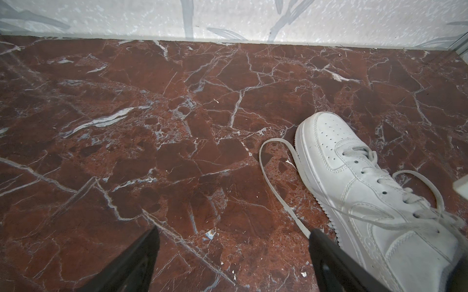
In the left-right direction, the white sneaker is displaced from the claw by 5.9 inches to the right.
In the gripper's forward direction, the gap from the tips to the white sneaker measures 1.2 inches.
